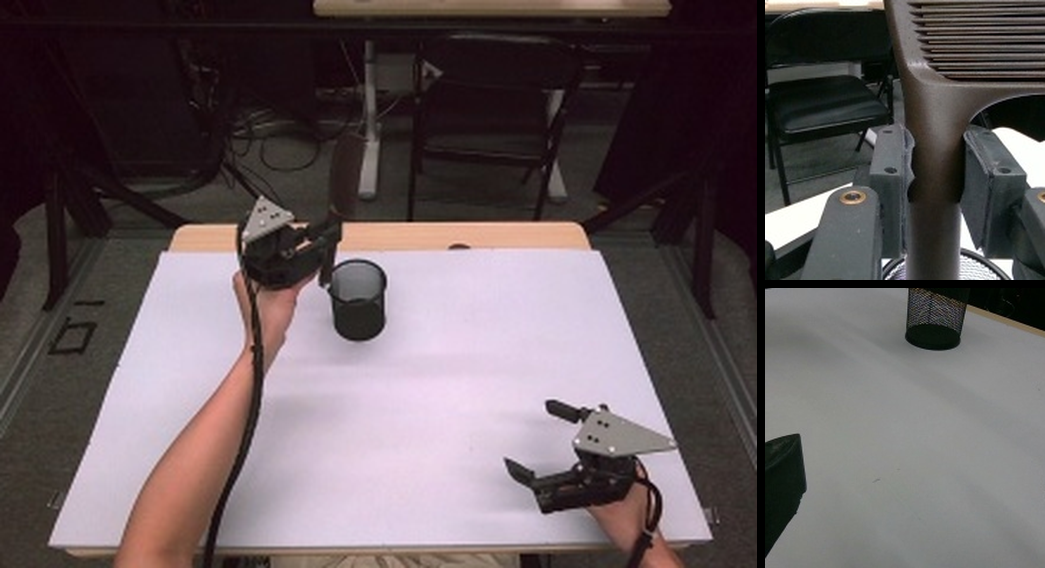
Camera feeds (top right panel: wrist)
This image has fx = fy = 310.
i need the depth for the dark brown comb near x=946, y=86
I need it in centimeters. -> 9.6 cm
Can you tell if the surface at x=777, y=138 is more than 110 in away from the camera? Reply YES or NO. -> NO
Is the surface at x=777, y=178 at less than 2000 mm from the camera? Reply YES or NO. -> YES
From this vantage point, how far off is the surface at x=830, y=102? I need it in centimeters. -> 116.6 cm
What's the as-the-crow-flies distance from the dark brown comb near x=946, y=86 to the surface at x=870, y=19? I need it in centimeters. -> 90.2 cm
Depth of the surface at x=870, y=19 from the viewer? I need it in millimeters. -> 926 mm
